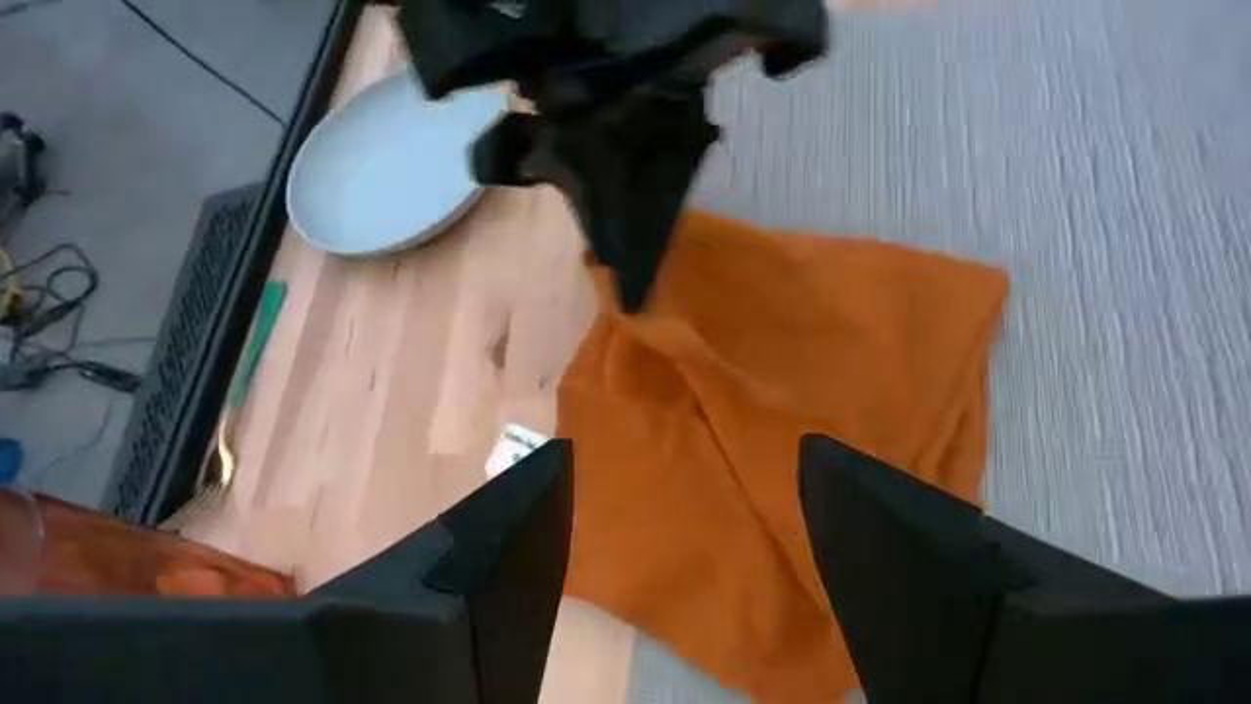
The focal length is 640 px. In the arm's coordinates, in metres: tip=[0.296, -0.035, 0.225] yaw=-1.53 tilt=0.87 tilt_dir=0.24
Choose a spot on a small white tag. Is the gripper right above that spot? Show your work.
Small white tag: at (518, 433)
Going straight down, the gripper lands at: (763, 614)
Gap right in the picture: about -0.140 m
Gap up in the picture: about 0.111 m
Picture right, in the arm's axes = (cos(yaw), sin(yaw)) = (cos(-1.53), sin(-1.53)) = (0.041, -0.999)
Picture up, in the arm's axes = (-sin(yaw), cos(yaw)) = (0.999, 0.041)
Move = gap right * picture right + gap up * picture up = -0.140 * (0.041, -0.999) + 0.111 * (0.999, 0.041) = (0.105, 0.144) m
New position = tip + move = (0.296, -0.035) + (0.105, 0.144) = (0.401, 0.109) m
Length of the move = sqrt(0.105^2 + 0.144^2) = 0.178 m
Lined up (within 0.02 m)? 0.178 >= 0.02, so no
